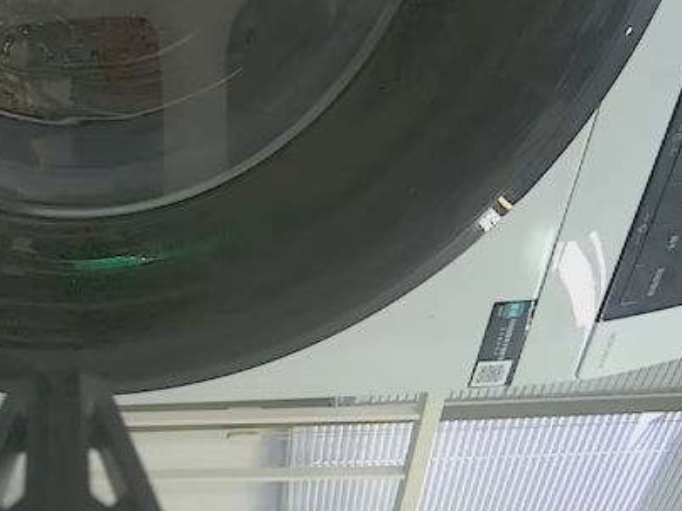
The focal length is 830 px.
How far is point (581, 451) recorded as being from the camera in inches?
83.91

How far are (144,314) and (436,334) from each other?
169 mm

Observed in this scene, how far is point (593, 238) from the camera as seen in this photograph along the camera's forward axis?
0.50 m

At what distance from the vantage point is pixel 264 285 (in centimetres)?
44.0

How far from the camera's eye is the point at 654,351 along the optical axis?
56.0 centimetres

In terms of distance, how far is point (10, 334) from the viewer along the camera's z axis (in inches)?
16.33

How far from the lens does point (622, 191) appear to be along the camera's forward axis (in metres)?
0.49

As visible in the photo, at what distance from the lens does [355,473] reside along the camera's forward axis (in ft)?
5.95

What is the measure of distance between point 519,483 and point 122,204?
189.1 centimetres

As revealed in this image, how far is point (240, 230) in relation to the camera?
446mm

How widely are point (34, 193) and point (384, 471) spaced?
4.827ft

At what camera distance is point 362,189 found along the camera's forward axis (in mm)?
433

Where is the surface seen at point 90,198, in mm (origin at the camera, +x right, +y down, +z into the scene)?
(-131, -33, 433)

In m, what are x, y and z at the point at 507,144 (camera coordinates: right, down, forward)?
(0.069, -0.049, 0.412)

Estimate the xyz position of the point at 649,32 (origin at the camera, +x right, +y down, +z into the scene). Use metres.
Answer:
(0.133, -0.100, 0.443)

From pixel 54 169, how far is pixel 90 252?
0.05 metres
